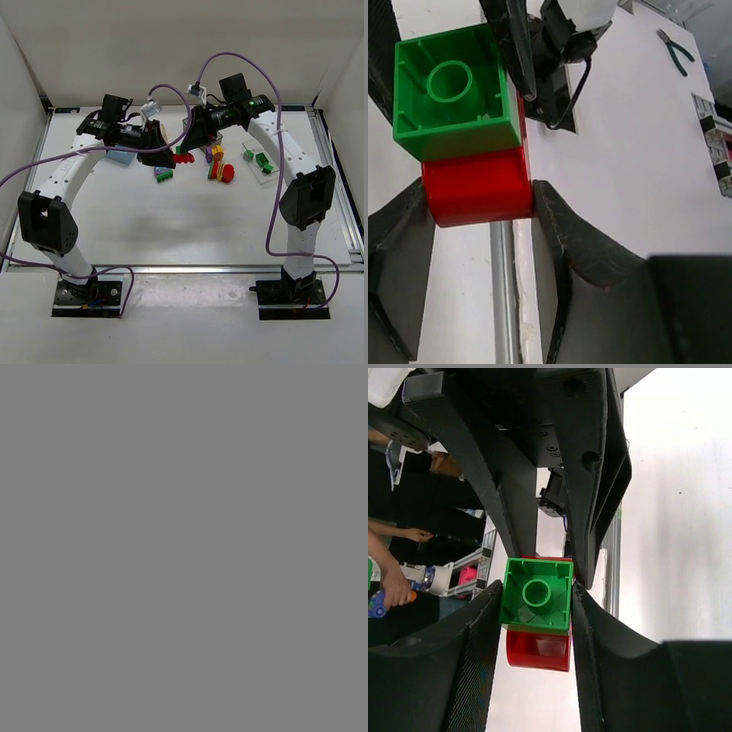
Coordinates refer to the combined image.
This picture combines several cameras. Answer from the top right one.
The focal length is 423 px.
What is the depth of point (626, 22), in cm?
89.3
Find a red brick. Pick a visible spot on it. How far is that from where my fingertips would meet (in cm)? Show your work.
Where the fingertips would meet: at (483, 189), depth ≈ 14.9 cm
Red brick: at (478, 188), depth ≈ 12.6 cm
Forward = object depth - fingertip depth = 12.6 - 14.9 = -2.3 cm
Right of the fingertips ≈ -0.1 cm
Down from the fingertips ≈ -0.3 cm
Straight-line distance = √(forward² + right² + down²) = √((-2.3)² + (-0.1)² + (-0.3)²) = 2.3 cm
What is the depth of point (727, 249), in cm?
75.5
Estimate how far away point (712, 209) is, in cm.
78.0
